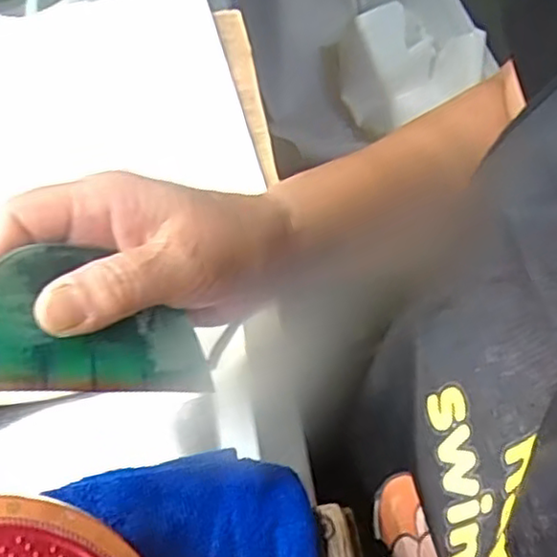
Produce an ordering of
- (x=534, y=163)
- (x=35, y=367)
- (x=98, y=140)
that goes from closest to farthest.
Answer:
(x=35, y=367)
(x=534, y=163)
(x=98, y=140)

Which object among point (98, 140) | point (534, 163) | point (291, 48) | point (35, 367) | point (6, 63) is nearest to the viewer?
point (35, 367)

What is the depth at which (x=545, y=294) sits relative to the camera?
245mm

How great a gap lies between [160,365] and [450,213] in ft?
0.454

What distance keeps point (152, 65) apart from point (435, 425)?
0.457m

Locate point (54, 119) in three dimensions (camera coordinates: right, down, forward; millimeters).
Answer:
(-208, -147, 618)

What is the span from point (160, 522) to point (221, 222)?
0.125 meters

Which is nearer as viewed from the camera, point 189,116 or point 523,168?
point 523,168

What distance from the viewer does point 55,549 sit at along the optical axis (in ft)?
0.725

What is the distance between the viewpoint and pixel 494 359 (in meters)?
0.259

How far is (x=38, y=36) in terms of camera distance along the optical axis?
20.70 inches

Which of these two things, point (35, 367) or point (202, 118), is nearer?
point (35, 367)

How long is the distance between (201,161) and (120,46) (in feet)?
0.678

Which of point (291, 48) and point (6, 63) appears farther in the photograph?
point (291, 48)

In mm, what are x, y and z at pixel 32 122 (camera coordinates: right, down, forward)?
(-229, -145, 617)

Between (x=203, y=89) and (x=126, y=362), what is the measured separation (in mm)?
484

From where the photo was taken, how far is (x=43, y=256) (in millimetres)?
247

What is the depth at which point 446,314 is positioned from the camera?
282mm

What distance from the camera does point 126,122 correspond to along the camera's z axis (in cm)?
67.5

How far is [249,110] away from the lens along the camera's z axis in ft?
1.462

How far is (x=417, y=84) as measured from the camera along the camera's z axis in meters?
1.091

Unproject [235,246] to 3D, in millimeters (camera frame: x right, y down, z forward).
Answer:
(-17, -12, 263)

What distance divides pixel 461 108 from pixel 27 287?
0.821 ft
